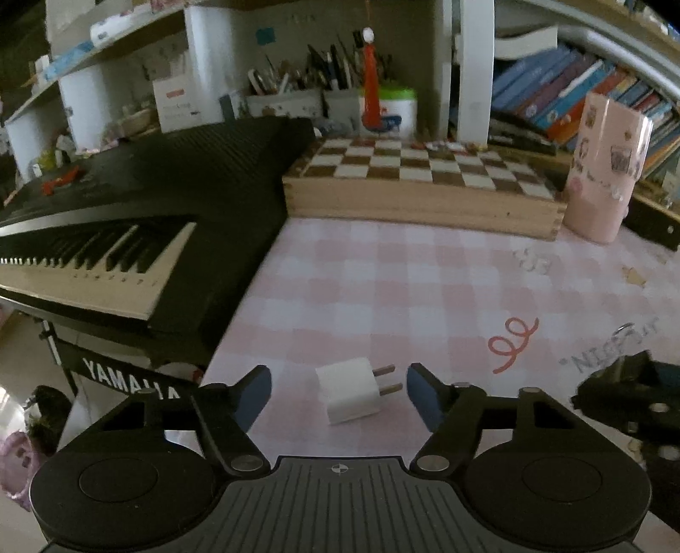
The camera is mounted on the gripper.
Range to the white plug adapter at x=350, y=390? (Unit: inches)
5.9 in

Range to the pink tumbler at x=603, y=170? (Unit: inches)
8.8 in

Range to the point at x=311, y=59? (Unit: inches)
18.1 in

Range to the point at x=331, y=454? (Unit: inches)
5.9 in

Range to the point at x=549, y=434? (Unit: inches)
2.4 in

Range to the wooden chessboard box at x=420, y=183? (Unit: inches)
10.5 in

